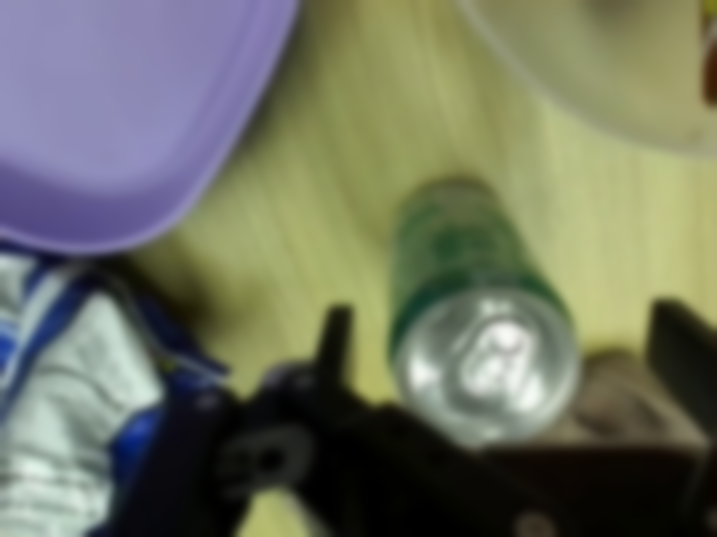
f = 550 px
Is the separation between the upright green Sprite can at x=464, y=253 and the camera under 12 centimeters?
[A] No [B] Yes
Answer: A
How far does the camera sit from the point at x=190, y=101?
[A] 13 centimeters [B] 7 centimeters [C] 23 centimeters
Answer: C
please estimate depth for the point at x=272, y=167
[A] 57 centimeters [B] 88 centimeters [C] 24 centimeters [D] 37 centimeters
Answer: C
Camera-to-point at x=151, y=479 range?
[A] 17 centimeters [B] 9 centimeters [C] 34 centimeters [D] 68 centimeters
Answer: B
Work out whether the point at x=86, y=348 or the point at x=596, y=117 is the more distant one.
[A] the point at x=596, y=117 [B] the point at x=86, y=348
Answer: B
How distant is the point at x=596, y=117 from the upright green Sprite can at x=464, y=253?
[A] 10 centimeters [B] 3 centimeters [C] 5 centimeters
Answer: C
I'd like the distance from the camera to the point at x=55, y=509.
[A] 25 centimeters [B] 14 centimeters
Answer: A
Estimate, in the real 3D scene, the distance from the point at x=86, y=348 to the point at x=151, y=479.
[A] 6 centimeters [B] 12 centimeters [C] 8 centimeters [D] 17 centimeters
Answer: D
